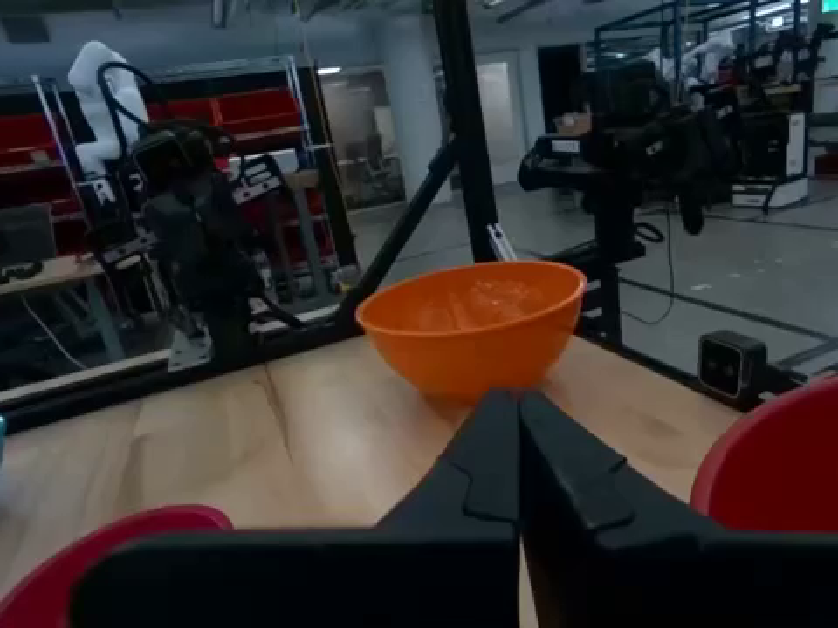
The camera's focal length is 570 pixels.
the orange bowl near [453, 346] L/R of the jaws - left
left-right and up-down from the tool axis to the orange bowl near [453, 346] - 33 millimetres to the left / 123 millimetres down
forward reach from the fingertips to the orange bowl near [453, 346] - 330 millimetres
